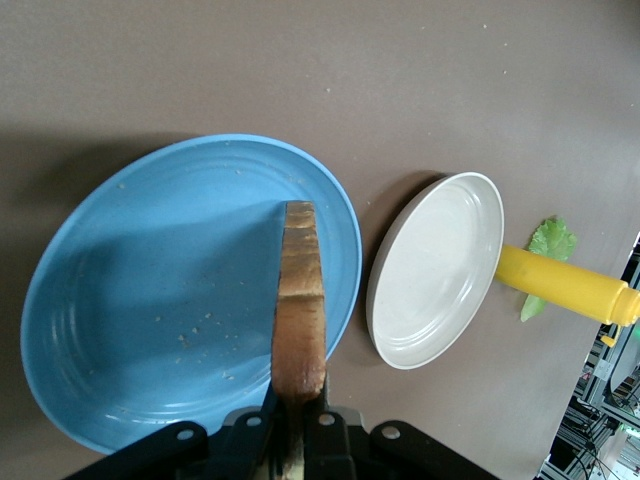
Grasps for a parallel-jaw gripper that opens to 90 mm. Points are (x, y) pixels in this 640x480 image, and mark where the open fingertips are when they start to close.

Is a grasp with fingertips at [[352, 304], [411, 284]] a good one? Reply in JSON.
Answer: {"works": true}

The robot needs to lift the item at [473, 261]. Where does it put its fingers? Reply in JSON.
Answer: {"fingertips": [[353, 291], [418, 271]]}

